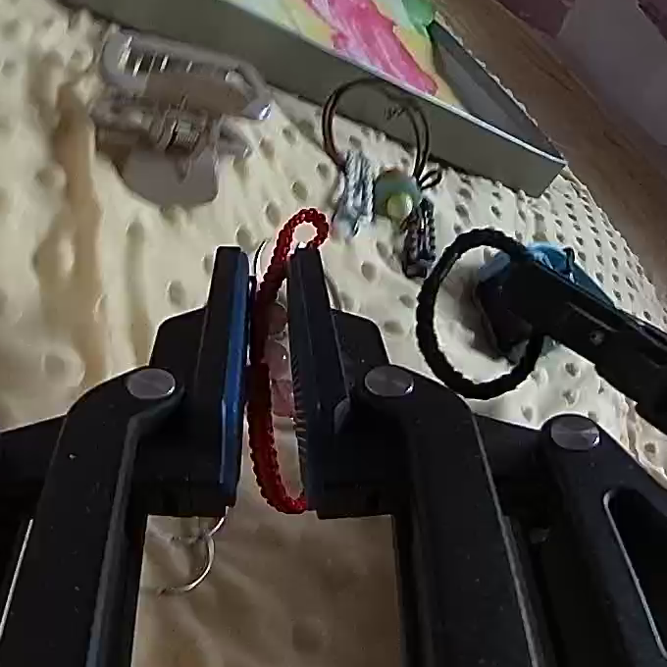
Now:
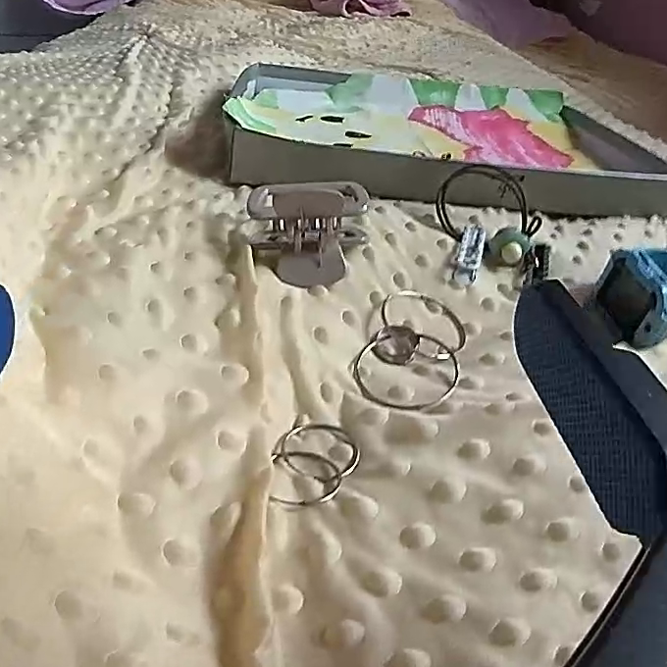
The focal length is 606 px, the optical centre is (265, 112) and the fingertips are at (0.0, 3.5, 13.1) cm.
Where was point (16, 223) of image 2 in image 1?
out of view
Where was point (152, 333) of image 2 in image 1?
out of view
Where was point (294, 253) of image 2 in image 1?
[154, 151]
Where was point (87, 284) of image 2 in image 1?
out of view
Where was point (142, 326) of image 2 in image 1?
out of view
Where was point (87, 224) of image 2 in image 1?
out of view
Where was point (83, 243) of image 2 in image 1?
out of view
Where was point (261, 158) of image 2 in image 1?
out of view
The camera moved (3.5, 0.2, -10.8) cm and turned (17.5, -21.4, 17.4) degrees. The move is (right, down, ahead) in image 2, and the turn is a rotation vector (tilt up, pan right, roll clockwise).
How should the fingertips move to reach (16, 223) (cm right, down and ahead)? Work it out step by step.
In image 1: out of view, so can't triangulate
Depth ≈ 25.3 cm
Right of the camera ≈ -11.2 cm
Down from the camera ≈ 5.0 cm
From the fingertips = (right, down, depth) - fingertips = (-11.2, 5.0, 25.3) - (0.0, 3.5, 13.1) = (-11.2, 1.5, 12.2) cm
Would the fingertips close on that exact spot? no
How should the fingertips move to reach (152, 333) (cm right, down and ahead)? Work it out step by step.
In image 1: out of view, so can't triangulate
Depth ≈ 22.5 cm
Right of the camera ≈ -4.4 cm
Down from the camera ≈ 8.7 cm
From the fingertips = (right, down, depth) - fingertips = (-4.4, 8.7, 22.5) - (0.0, 3.5, 13.1) = (-4.4, 5.2, 9.4) cm
Would the fingertips close on that exact spot? no
